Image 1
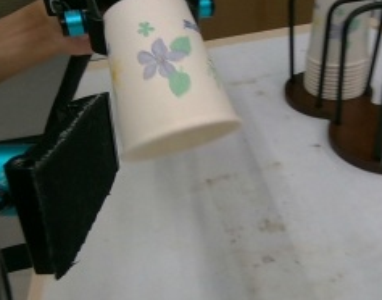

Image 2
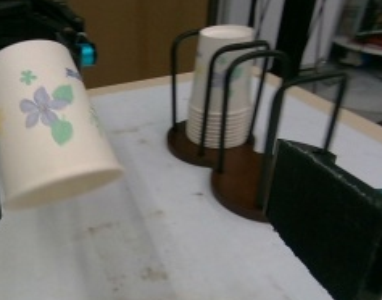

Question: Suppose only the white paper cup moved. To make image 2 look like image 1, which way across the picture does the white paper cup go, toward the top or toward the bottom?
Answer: toward the top

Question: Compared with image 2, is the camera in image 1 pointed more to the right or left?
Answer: left

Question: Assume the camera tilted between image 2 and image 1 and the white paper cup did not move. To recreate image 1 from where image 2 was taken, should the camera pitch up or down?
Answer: down

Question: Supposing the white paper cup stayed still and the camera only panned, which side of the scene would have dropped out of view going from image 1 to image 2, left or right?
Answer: left

